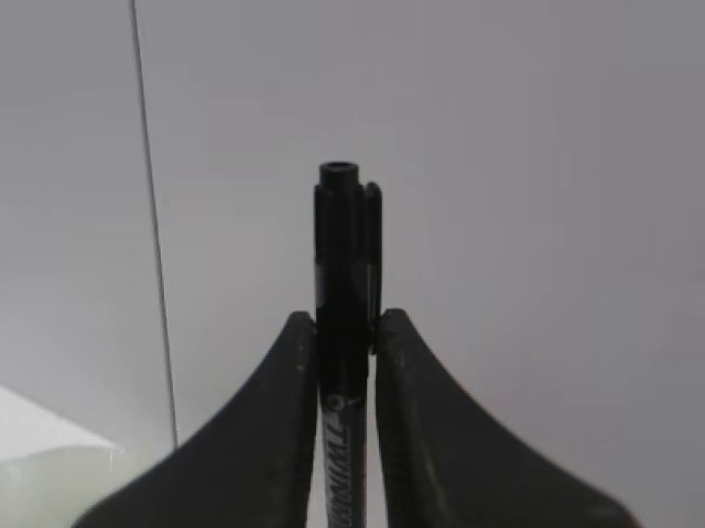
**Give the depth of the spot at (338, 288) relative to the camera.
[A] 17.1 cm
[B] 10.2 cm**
B

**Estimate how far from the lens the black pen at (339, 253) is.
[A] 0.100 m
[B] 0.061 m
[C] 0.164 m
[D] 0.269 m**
A

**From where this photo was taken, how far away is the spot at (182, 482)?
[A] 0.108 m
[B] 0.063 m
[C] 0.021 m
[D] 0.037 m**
B

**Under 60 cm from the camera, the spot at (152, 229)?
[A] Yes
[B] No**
A

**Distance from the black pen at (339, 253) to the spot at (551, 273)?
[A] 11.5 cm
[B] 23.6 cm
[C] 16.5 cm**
C

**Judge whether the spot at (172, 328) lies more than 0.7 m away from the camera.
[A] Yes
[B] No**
B

